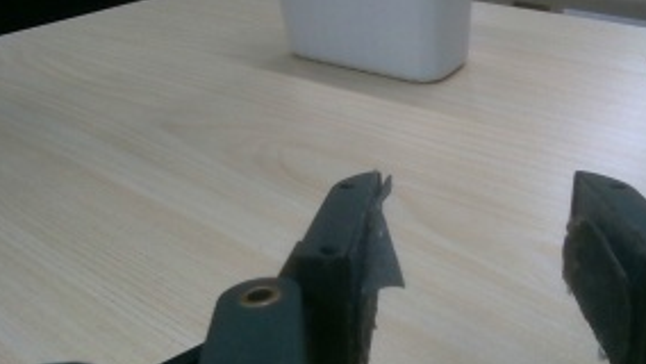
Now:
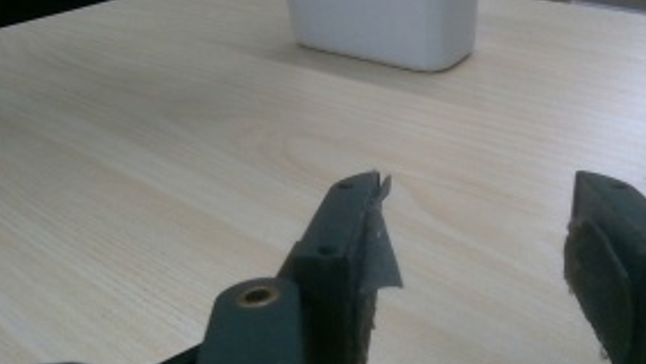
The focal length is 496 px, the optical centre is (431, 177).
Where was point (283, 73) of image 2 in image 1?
[278, 84]
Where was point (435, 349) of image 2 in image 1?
[429, 358]
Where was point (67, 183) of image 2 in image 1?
[62, 193]
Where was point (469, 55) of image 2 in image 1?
[463, 66]
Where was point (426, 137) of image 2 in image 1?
[420, 148]
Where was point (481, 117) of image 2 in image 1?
[474, 127]
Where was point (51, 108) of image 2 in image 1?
[46, 117]
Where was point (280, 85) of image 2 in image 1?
[276, 95]
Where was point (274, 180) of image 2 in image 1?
[269, 191]
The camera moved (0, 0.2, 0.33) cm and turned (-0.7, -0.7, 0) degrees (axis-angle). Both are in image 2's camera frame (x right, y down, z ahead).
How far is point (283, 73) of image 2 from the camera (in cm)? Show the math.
In image 1: (278, 84)
Lens distortion: small
Without the rotation = (278, 84) rotated by (0.7, 0.7, 0) degrees = (284, 78)
Parallax in y = 78 − 73 = 5 px, too small to triangulate
Depth by eye ≈ 35.5 cm
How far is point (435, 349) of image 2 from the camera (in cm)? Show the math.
In image 1: (429, 358)
Lens distortion: small
Without the rotation = (429, 358) rotated by (0.7, 0.7, 0) degrees = (435, 351)
Parallax in y = 351 − 349 = 2 px, too small to triangulate
Depth by eye ≈ 16.7 cm
